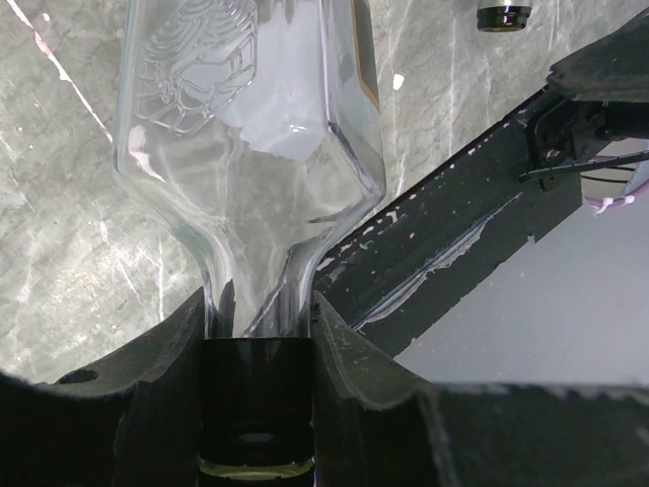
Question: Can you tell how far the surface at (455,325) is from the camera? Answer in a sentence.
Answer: Measured from the camera, the surface at (455,325) is 39.4cm away.

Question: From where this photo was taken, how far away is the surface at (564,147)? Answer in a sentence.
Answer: In this image, the depth of the surface at (564,147) is roughly 38.1cm.

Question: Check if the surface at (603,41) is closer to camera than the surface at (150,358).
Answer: no

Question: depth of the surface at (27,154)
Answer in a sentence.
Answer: Along the camera's viewing axis, the surface at (27,154) is 19.7cm out.

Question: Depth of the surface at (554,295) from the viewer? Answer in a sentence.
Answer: Relative to the camera, the surface at (554,295) sits at a depth of 46.0cm.

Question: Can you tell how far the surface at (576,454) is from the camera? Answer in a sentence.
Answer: The distance from the camera to the surface at (576,454) is 3.2cm.

